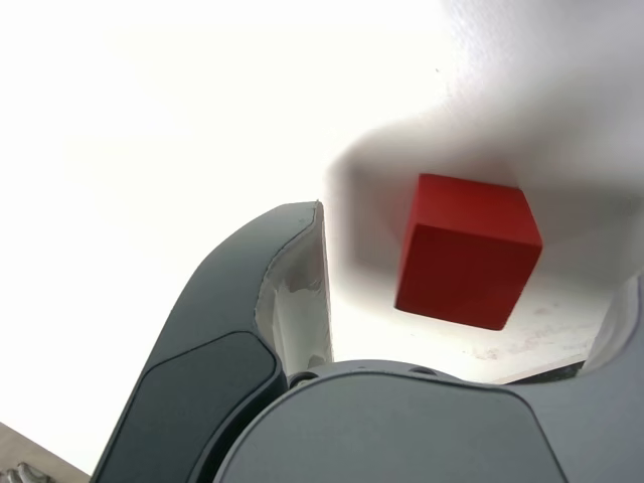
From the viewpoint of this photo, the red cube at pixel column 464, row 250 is 128 millimeters away.
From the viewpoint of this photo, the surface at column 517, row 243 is 122 millimeters away.
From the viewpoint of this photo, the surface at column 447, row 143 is 147 millimeters away.
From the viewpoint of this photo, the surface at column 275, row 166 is 170 millimeters away.
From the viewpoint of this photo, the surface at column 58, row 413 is 388 millimeters away.
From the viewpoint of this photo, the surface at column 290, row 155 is 165 millimeters away.
